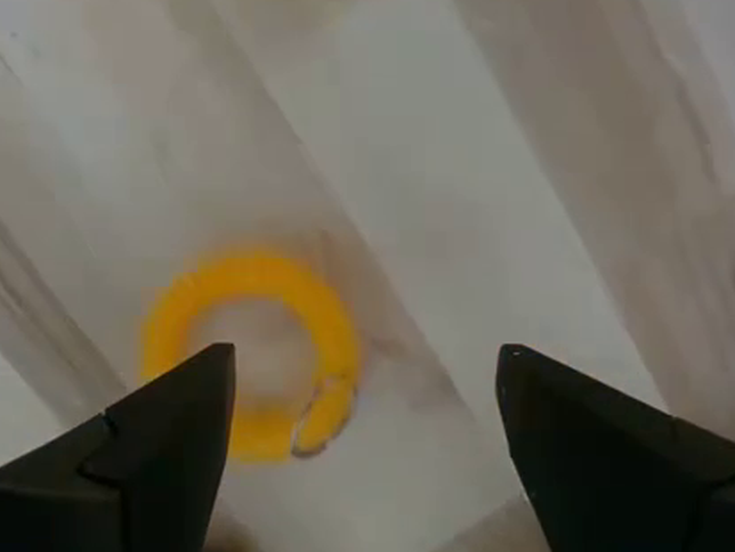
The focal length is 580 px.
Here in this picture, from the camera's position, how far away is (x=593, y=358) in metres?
0.153

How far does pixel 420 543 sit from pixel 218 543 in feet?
0.178

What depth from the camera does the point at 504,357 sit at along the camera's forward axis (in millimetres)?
106

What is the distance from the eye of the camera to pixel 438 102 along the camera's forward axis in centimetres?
13.1

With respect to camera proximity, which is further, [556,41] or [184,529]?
[556,41]

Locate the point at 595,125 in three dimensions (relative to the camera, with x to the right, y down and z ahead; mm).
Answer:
(52, -35, 137)

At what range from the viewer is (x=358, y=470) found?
151mm

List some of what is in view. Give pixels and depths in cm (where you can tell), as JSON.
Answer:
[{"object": "bare desk", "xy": [9, 89], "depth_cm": 11.6}, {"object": "small yellow coil ring", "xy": [253, 358]}]

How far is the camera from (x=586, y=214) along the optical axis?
0.468 feet

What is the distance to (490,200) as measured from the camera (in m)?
0.138

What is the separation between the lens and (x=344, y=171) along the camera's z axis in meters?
0.131

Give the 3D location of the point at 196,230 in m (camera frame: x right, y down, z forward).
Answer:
(-0.039, -0.010, 0.129)

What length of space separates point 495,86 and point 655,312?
70 mm

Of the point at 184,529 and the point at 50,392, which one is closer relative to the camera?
the point at 184,529

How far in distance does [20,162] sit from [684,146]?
15.2 cm

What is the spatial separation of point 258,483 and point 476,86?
0.361 feet

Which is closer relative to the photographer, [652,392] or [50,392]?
[50,392]

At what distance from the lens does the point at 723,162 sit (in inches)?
5.70
